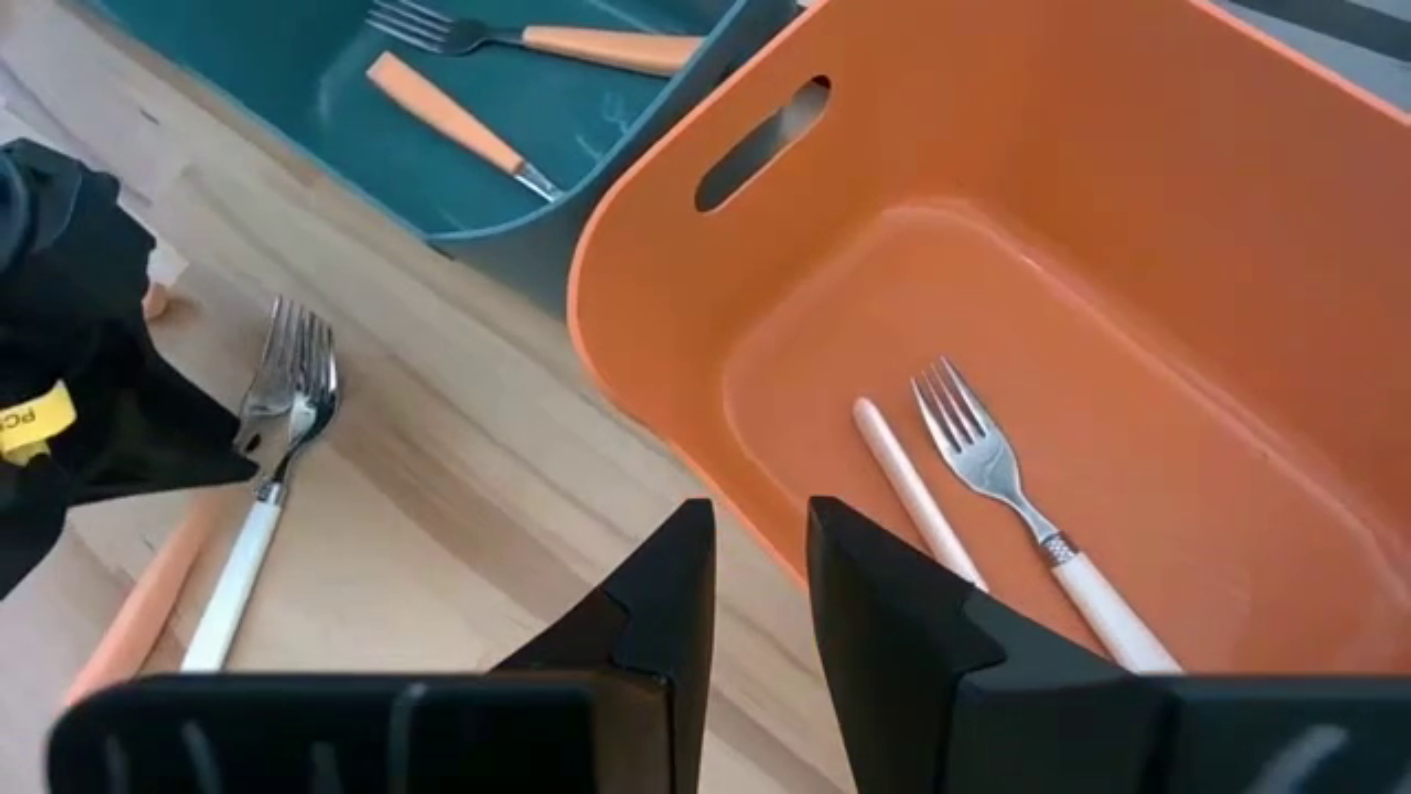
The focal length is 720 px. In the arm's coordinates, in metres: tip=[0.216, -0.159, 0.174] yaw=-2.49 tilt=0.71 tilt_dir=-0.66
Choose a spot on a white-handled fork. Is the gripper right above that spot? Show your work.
White-handled fork: at (1015, 497)
Where the gripper would land: (824, 593)
Gap right in the image ≈ 0.073 m
Gap up in the image ≈ 0.033 m
Image right, in the arm's axes = (cos(yaw), sin(yaw)) = (cos(-2.49), sin(-2.49)) = (-0.795, -0.606)
Image up, in the arm's axes = (-sin(yaw), cos(yaw)) = (0.606, -0.795)
Move = gap right × image right + gap up × image up = 0.073 × (-0.795, -0.606) + 0.033 × (0.606, -0.795) = (-0.038, -0.070) m
New position = tip + move = (0.216, -0.159) + (-0.038, -0.070) = (0.178, -0.229) m
Length of the move = √((-0.038)² + (-0.070)²) = 0.080 m
Lined up (within 0.02 m)? 0.080 ≥ 0.02, so no
